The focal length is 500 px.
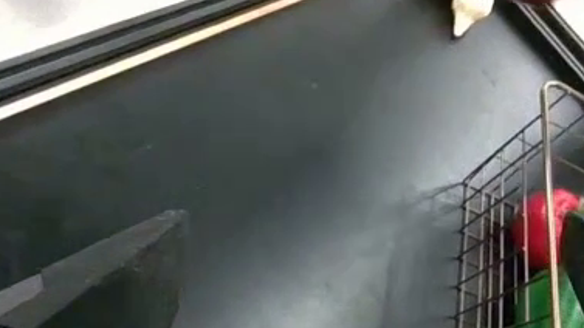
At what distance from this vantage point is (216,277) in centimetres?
34.2

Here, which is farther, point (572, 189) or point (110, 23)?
point (572, 189)

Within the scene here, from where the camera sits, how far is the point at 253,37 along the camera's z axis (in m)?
0.440

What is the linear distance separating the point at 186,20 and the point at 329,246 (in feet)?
0.691

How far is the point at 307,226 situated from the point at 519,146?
10.70 inches

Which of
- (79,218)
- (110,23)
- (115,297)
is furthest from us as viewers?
(110,23)

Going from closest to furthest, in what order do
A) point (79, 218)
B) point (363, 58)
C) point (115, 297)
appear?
point (115, 297), point (79, 218), point (363, 58)

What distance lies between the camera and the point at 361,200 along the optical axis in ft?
1.348

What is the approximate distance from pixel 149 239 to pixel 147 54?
1.077 feet

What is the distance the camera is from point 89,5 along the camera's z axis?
55.87 inches

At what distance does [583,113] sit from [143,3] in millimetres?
509

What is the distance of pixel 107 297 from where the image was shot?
0.256 ft

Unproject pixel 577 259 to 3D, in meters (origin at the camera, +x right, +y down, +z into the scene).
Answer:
(0.057, 0.019, 0.097)

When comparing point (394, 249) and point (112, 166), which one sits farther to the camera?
point (394, 249)

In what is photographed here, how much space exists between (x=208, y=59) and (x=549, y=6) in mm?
482

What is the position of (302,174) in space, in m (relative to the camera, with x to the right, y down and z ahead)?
(0.009, 0.008, 0.400)

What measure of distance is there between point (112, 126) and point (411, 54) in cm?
30.2

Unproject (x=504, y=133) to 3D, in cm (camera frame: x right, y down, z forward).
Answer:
(22.5, -3.2, 51.2)

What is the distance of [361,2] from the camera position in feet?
1.694

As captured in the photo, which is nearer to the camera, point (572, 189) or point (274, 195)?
point (274, 195)

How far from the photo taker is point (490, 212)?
456 mm

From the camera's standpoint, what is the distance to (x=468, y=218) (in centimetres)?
44.3

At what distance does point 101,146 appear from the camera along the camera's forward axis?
1.154ft
